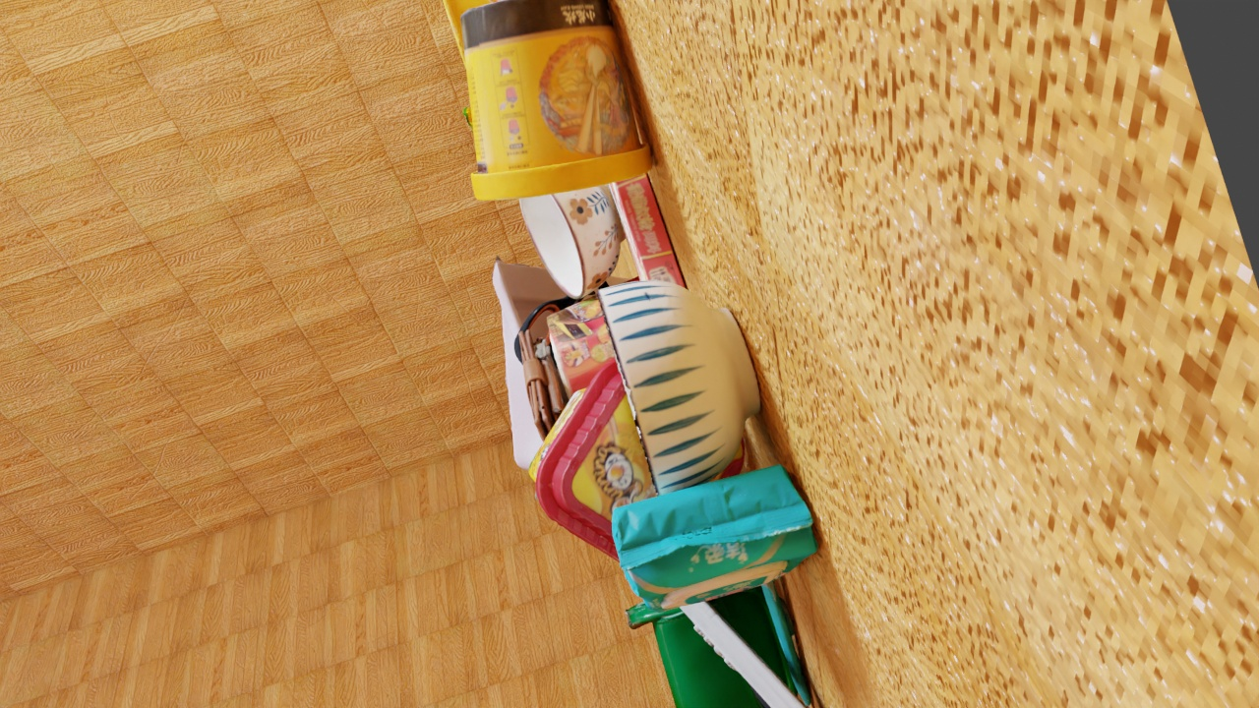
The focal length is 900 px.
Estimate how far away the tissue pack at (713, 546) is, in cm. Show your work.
Opposite edges: (620, 566), (811, 514)
Physical span: about 10.4 cm
Span in pixels = sqrt((811 - 620)^2 + (566 - 514)^2) = 198 px
Distance = focal length * physical span / span in pixels = 900 * 10.4 / 198 = 47.3 cm
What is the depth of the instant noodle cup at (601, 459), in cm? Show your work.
Opposite edges: (620, 376), (540, 505)
Physical span: about 10.2 cm
Span in pixels = sqrt((620 - 540)^2 + (505 - 376)^2) = 152 px
Distance = focal length * physical span / span in pixels = 900 * 10.2 / 152 = 60.4 cm
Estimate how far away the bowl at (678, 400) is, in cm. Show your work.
Opposite edges: (650, 280), (713, 480)
Physical span: about 11.2 cm
Span in pixels = sqrt((713 - 650)^2 + (480 - 280)^2) = 210 px
Distance = focal length * physical span / span in pixels = 900 * 11.2 / 210 = 48.0 cm
